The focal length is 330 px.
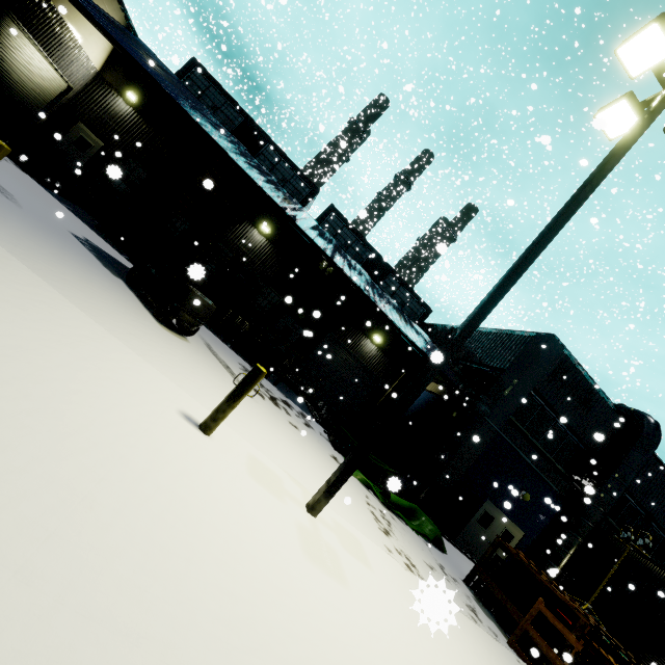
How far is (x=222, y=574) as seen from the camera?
2646 millimetres

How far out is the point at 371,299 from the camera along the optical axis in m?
14.6

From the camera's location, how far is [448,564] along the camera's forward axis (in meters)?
10.5

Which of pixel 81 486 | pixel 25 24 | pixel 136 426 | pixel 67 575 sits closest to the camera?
pixel 67 575

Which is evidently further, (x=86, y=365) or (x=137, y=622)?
(x=86, y=365)

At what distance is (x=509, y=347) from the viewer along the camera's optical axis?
56.5ft

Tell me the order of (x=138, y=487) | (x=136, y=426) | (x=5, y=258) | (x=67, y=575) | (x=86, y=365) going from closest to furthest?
1. (x=67, y=575)
2. (x=138, y=487)
3. (x=136, y=426)
4. (x=86, y=365)
5. (x=5, y=258)

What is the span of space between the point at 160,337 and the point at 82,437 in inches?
199

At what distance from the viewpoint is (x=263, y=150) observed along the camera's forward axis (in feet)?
72.1

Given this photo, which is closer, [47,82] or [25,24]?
[25,24]

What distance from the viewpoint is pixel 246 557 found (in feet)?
10.0

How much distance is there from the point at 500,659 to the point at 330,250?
14.1m

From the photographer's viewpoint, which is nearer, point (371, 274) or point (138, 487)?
point (138, 487)

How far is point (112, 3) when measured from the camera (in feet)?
49.1

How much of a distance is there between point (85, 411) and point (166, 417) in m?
1.17

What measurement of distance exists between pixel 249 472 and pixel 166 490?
5.79 ft

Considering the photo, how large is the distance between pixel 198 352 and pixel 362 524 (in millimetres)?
5778

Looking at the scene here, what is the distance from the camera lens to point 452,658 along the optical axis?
4598 millimetres

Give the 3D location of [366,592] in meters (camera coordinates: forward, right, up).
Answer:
(4.25, 0.43, -3.33)

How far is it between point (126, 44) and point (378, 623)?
62.9ft

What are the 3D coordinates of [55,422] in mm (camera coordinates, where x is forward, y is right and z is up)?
(2641, -2199, -714)

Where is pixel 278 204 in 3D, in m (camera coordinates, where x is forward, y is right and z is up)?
(13.75, -2.21, 5.31)

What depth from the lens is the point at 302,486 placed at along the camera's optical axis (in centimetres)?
577
